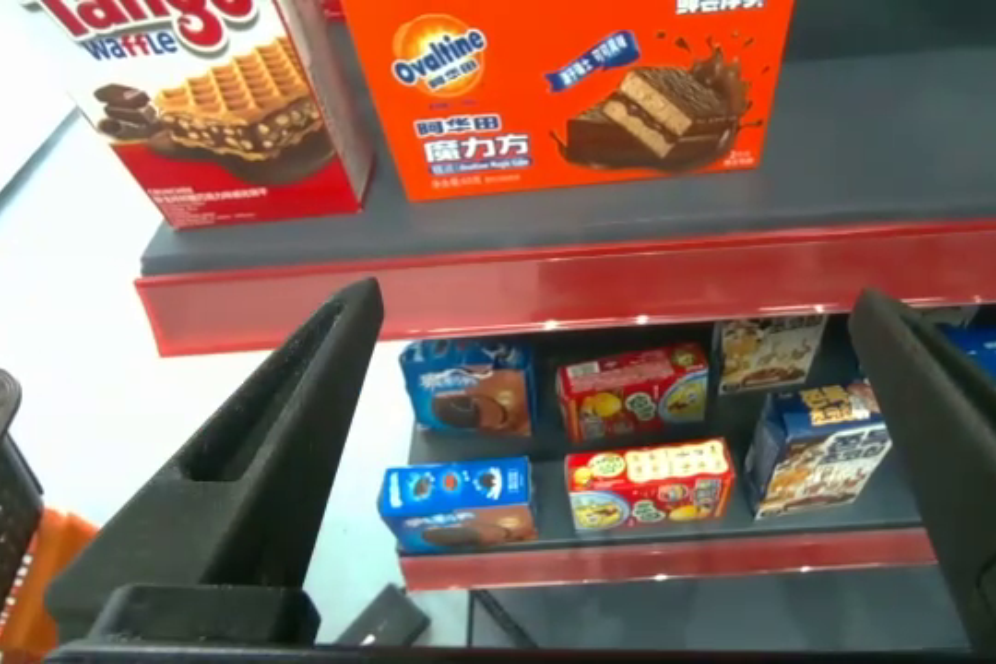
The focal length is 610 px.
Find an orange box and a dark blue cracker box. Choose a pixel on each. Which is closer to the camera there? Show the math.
Orange box: pixel (541, 94), depth ≈ 24.5 cm
Dark blue cracker box: pixel (454, 506), depth ≈ 50.2 cm
Compare the depths: 24.5 < 50.2
Answer: orange box
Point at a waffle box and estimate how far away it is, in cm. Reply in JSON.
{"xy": [205, 83], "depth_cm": 22.7}
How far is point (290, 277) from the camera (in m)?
0.261
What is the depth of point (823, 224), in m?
0.261
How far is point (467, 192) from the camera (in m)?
0.278
